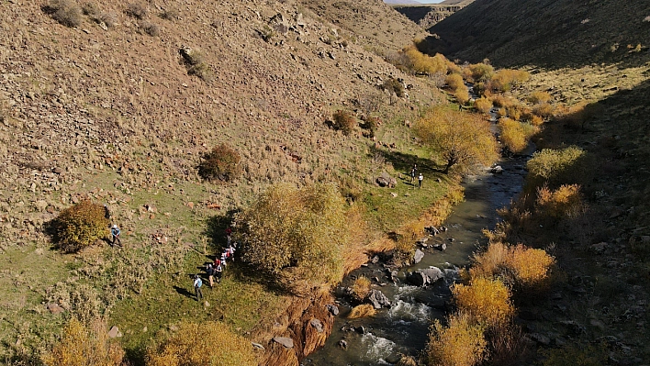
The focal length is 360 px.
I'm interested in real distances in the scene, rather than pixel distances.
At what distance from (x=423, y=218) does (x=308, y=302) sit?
1556 centimetres

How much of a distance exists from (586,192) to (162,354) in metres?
36.9

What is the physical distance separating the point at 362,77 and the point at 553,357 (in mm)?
51991

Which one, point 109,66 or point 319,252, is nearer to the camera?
point 319,252

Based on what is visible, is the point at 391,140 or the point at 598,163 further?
the point at 391,140

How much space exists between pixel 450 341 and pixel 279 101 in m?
34.6

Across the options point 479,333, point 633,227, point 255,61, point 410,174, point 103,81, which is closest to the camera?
point 479,333

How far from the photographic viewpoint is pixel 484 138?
136ft

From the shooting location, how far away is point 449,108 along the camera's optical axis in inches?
2697

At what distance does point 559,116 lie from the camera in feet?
192

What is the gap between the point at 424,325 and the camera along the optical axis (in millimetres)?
22062

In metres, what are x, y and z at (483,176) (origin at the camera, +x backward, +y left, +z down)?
(-46.06, -20.37, -0.83)

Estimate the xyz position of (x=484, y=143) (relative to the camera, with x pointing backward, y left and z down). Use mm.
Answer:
(-41125, -18289, -4533)

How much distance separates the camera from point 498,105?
73.8m

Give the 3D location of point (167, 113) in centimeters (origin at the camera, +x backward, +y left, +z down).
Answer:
(-3428, 1507, -668)

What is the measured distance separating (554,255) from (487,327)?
10.1 metres

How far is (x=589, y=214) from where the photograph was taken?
95.7 feet

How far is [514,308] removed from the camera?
21047mm

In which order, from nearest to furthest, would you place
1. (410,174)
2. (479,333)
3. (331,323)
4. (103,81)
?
1. (479,333)
2. (331,323)
3. (103,81)
4. (410,174)

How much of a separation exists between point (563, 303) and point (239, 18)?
5343 cm

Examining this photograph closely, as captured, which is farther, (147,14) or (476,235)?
(147,14)

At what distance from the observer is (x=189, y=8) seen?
49.7 metres

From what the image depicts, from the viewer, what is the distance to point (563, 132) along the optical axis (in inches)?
2072
